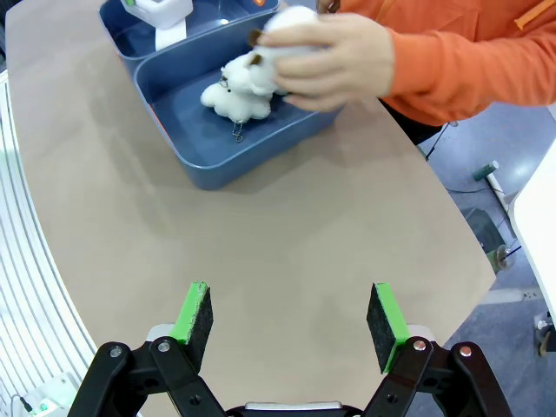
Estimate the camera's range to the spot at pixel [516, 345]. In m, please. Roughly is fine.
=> about 1.40 meters
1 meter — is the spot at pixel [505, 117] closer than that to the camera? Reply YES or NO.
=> NO
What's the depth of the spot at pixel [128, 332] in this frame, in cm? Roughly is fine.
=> about 36 centimeters
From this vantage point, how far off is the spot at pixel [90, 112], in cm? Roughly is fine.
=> about 44 centimeters
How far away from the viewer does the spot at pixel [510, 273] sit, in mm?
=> about 1519 millimeters
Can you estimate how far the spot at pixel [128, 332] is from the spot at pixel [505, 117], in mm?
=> about 2611 millimeters
